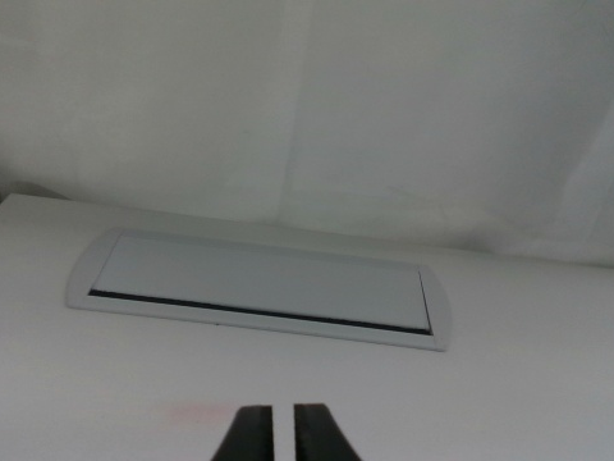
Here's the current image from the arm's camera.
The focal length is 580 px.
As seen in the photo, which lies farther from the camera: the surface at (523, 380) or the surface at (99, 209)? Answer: The surface at (99, 209)
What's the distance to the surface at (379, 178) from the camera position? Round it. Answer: 57 cm
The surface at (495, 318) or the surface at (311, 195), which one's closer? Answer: The surface at (495, 318)
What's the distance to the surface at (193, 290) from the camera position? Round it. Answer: 50 cm
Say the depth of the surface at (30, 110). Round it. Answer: 56 cm
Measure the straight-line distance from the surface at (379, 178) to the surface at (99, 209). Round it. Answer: 28 cm
